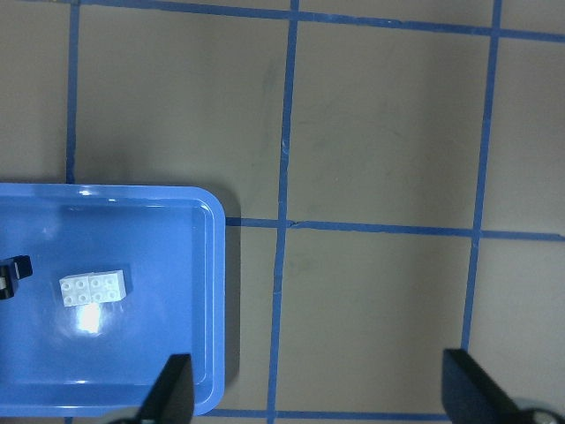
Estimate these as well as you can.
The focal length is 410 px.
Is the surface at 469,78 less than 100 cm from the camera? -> Yes
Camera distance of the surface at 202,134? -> About 47 cm
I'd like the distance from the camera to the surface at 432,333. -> About 51 cm
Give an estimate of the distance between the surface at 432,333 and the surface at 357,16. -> About 39 cm
